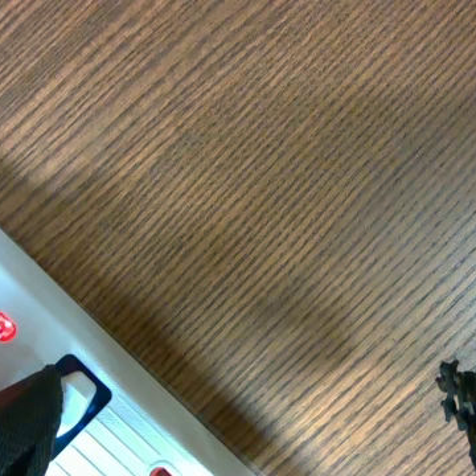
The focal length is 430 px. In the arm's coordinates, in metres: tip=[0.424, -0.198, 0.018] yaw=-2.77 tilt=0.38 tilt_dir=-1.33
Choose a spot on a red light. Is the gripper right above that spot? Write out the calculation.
Red light: at (0, 328)
Going straight down, the gripper lands at: (258, 353)
Error right in the image ≈ -0.061 m
Error up in the image ≈ 0.013 m
Image right, in the arm's axes = (cos(yaw), sin(yaw)) = (cos(-2.77), sin(-2.77)) = (-0.932, -0.363)
Image up, in the arm's axes = (-sin(yaw), cos(yaw)) = (0.363, -0.932)
Move = error right * image right + error up * image up = -0.061 * (-0.932, -0.363) + 0.013 * (0.363, -0.932) = (0.062, 0.010) m
New position = tip + move = (0.424, -0.198) + (0.062, 0.010) = (0.486, -0.188) m
Distance to move = sqrt(0.062^2 + 0.010^2) = 0.063 m
Lined up (within 0.02 m)? 0.063 >= 0.02, so no
